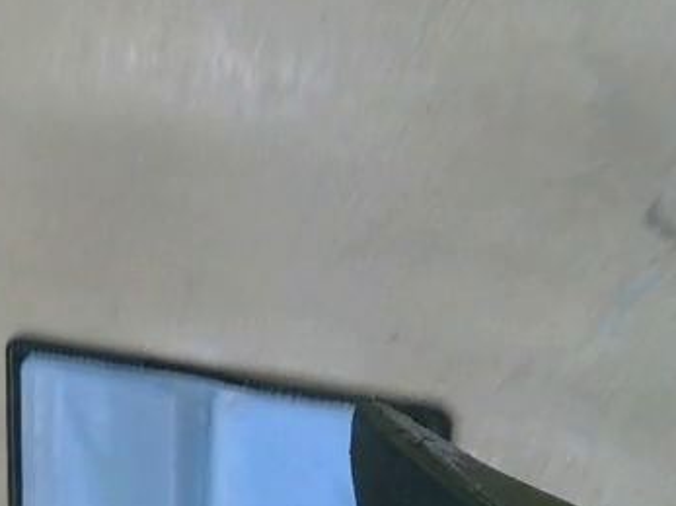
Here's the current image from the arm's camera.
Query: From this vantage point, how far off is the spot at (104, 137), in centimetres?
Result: approximately 27.9 cm
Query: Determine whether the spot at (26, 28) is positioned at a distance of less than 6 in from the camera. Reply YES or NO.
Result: NO
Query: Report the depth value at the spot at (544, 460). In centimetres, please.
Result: approximately 25.0 cm
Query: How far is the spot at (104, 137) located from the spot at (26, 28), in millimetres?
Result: approximately 49 mm
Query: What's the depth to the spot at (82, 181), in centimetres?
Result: approximately 28.3 cm
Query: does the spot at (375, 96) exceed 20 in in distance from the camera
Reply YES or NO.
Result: NO
